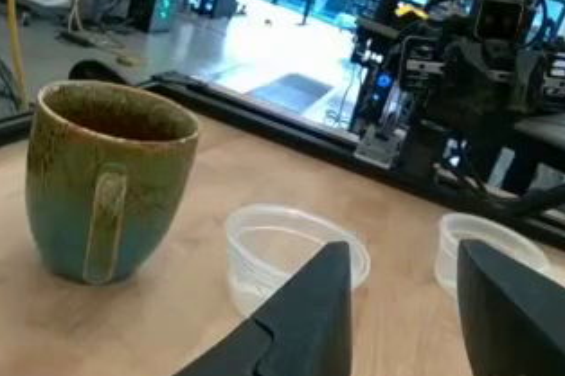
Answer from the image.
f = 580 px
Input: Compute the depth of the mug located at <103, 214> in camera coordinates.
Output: Depth: 334mm.
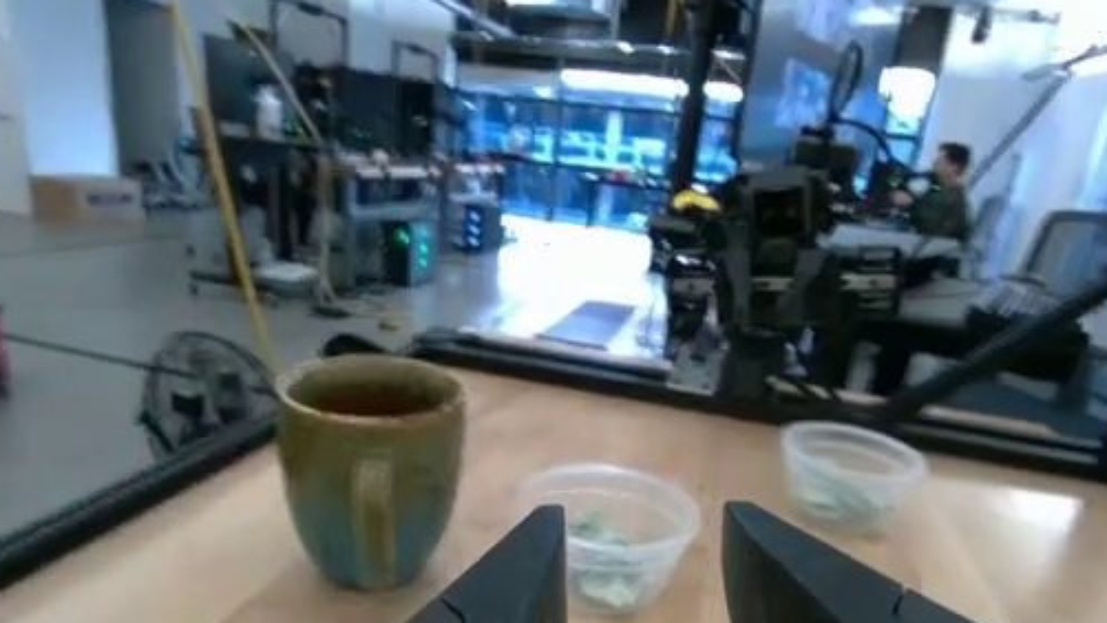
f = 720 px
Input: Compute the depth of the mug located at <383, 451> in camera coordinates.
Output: Depth: 350mm.
